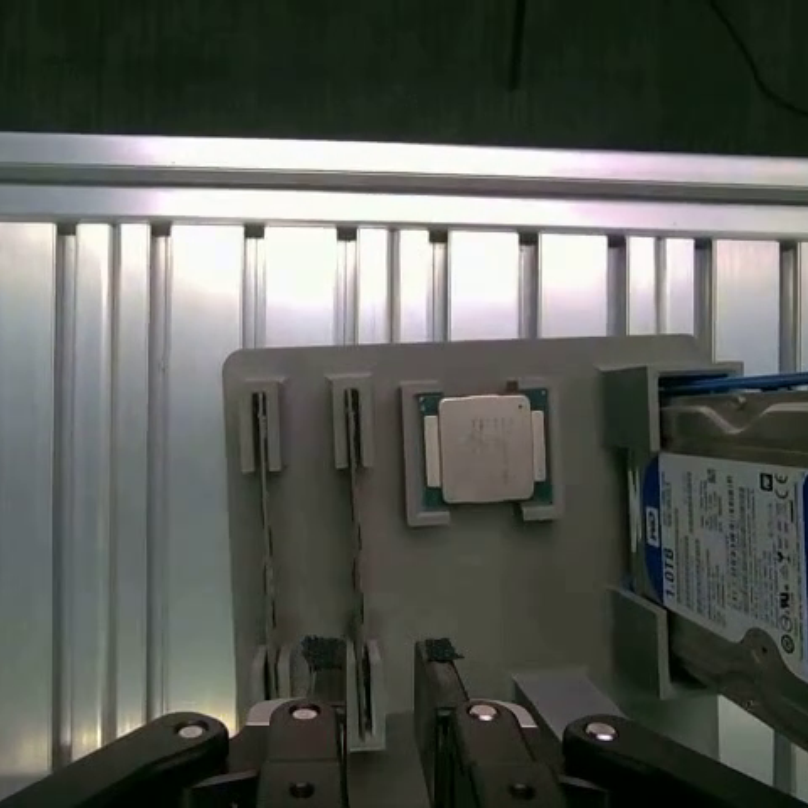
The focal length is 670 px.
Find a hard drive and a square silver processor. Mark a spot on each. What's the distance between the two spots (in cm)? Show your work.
Hard drive: pixel (760, 526), depth ≈ 19.6 cm
Square silver processor: pixel (487, 430), depth ≈ 26.6 cm
Difference across the image ≈ 7.2 cm
Depth difference = 26.6 − 19.6 = 7.0 cm
Straight-line distance = √(difference across the image² + depth difference²) = √(7.2² + 7.0²) = 10.0 cm
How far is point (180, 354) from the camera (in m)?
0.283
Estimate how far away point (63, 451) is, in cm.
28.2
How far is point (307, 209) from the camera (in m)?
0.287
